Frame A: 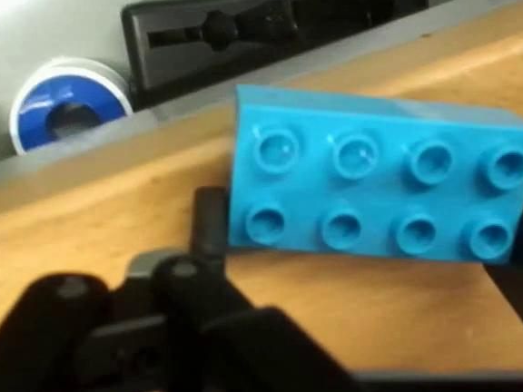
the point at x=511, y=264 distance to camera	15 cm.
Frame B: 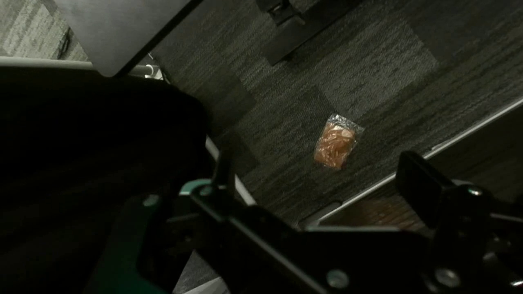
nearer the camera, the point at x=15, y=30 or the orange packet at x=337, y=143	The orange packet at x=337, y=143.
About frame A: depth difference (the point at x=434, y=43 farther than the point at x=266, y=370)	9 cm.
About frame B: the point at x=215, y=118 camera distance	125 cm.
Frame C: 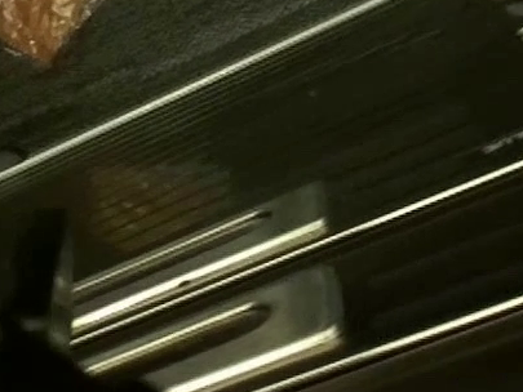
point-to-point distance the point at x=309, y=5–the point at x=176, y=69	18 cm.
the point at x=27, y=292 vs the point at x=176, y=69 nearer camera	The point at x=27, y=292.
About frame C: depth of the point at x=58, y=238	14 cm.
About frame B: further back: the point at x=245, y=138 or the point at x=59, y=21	The point at x=59, y=21.
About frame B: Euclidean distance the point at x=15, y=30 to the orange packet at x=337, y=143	170 cm.
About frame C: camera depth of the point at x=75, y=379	10 cm.
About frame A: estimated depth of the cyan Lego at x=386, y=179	14 cm.
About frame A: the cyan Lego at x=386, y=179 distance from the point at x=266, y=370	7 cm.
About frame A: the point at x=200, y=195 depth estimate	16 cm.
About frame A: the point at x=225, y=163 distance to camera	16 cm.
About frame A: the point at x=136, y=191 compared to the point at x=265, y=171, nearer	The point at x=265, y=171.
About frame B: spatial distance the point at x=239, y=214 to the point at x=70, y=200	70 cm.
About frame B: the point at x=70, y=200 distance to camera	65 cm.
